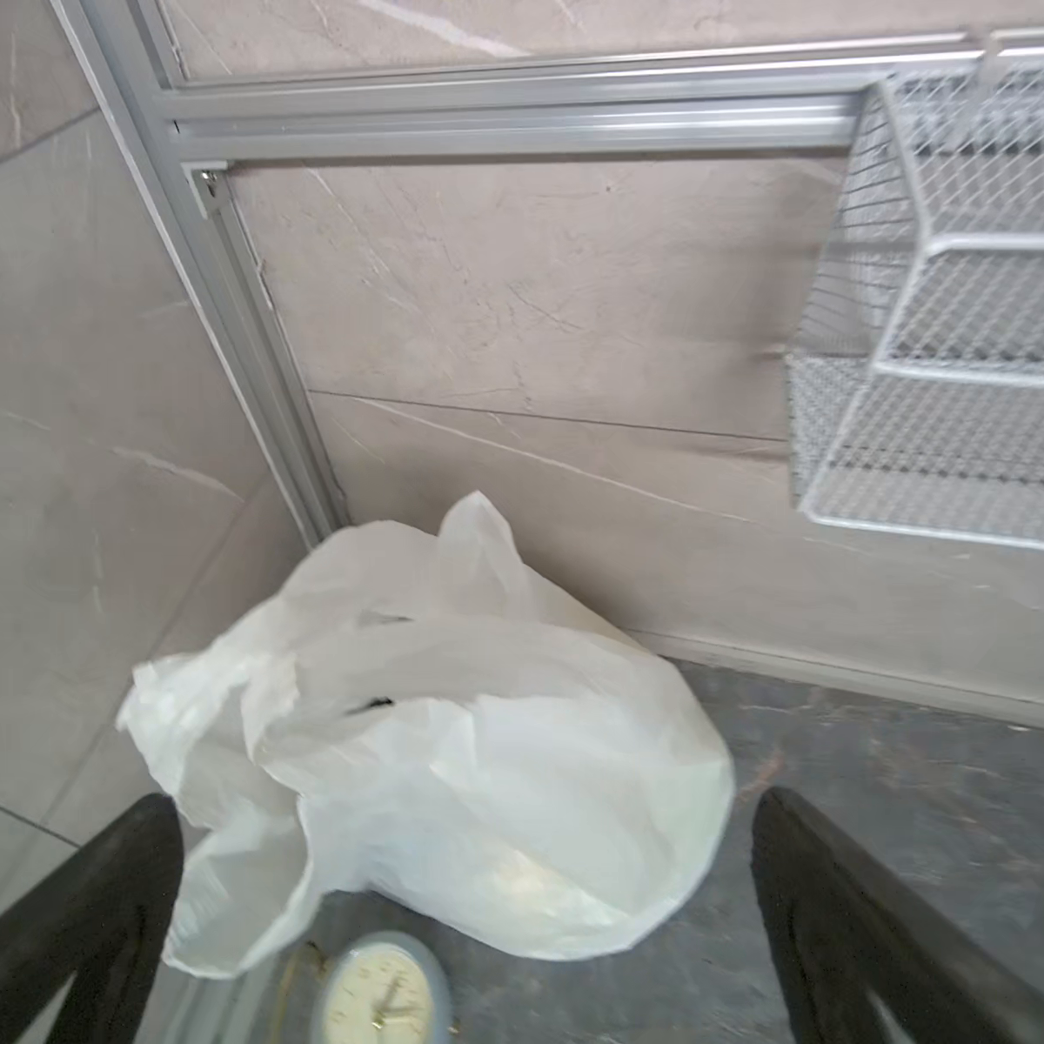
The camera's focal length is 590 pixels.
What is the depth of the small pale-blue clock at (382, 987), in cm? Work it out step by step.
Physical size ≈ 7.8 cm
Edge pixels: (322, 987), (448, 987)
Size in pixels = 448 − 322 = 126 px
Depth = focal length × physical size / size in pixels = 590 × 7.8 / 126 = 36.5 cm
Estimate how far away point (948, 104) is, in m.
0.224
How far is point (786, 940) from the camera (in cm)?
8.4
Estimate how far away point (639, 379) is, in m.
0.375
